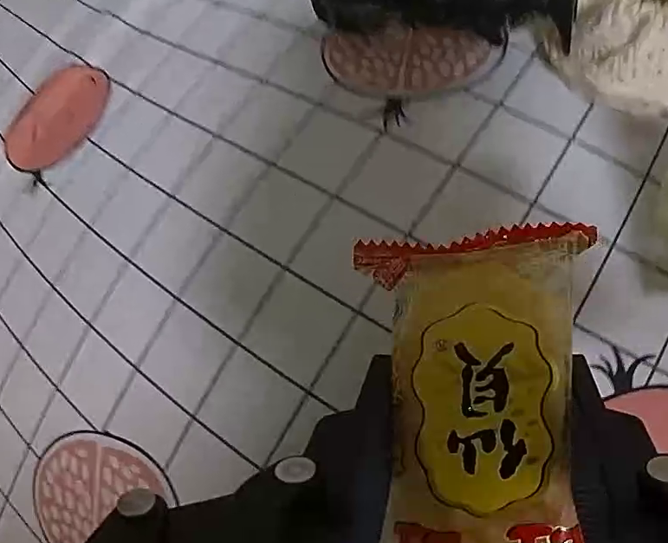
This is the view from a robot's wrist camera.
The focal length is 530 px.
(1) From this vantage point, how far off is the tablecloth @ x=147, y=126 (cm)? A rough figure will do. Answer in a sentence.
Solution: The camera sees the tablecloth @ x=147, y=126 at a depth of 21 cm.
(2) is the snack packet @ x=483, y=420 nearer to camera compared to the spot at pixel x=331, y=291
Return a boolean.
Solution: True
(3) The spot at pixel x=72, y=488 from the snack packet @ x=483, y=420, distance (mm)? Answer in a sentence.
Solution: The direct distance between the spot at pixel x=72, y=488 and the snack packet @ x=483, y=420 works out to 157 mm.
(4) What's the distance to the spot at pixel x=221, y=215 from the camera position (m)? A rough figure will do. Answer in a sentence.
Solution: In this image, the depth of the spot at pixel x=221, y=215 is roughly 0.19 m.
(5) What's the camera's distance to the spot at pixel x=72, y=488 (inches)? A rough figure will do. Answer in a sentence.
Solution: Along the camera's viewing axis, the spot at pixel x=72, y=488 is 7 in out.
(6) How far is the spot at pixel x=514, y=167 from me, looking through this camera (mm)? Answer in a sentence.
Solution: The estimated depth of the spot at pixel x=514, y=167 from the camera is 165 mm.
